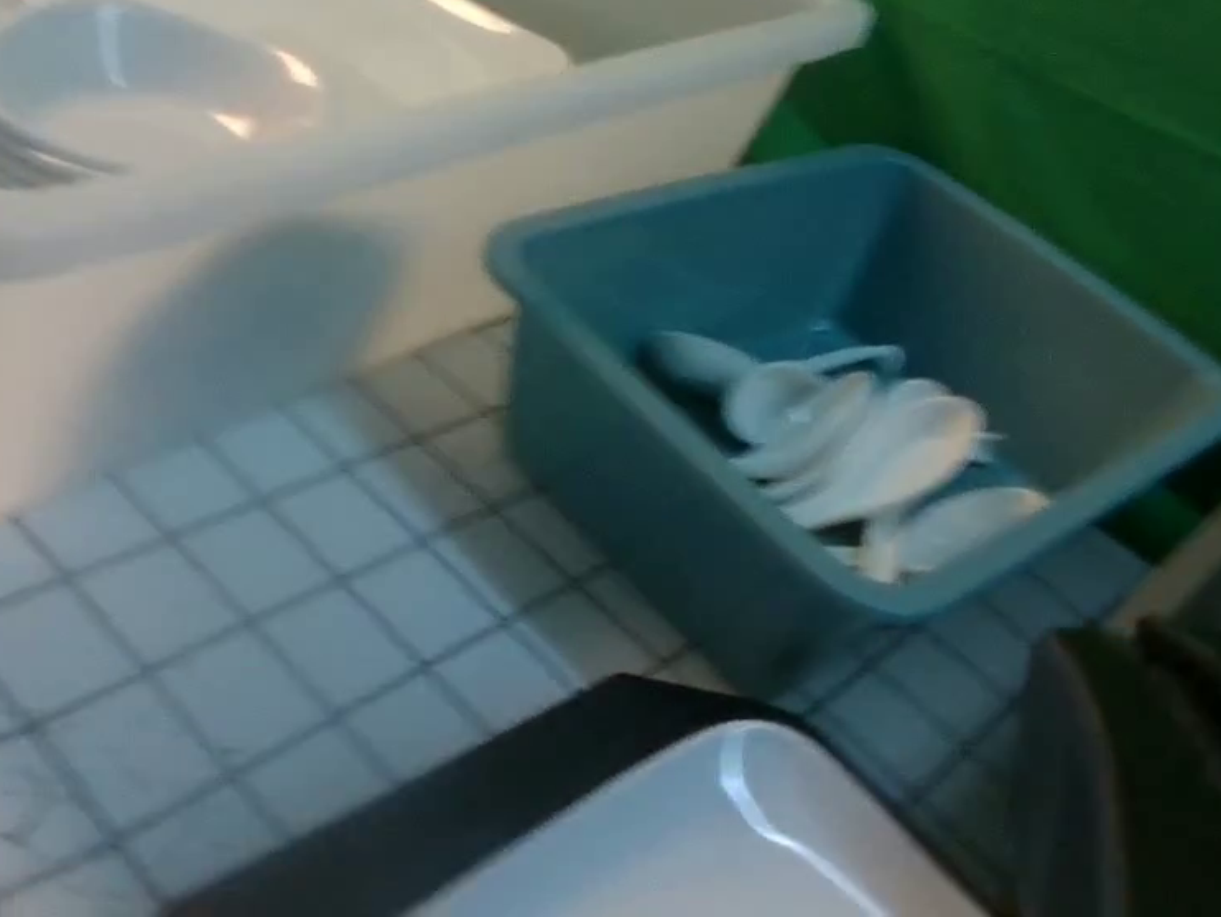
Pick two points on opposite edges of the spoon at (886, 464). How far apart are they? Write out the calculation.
Real span ≈ 3.6 cm
Edge pixels: (858, 437), (919, 496)
Apparent span = sqrt((919 - 858)^2 + (496 - 437)^2) = 85 px
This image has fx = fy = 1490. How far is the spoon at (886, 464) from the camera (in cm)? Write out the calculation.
Depth = focal length * real span / apparent span = 1490 * 3.6 / 85 = 63.1 cm
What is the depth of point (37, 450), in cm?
49.8
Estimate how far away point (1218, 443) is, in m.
0.685
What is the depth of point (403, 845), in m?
0.414
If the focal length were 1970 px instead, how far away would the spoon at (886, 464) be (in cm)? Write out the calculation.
Depth = focal length * real span / apparent span = 1970 * 3.6 / 85 = 83.4 cm
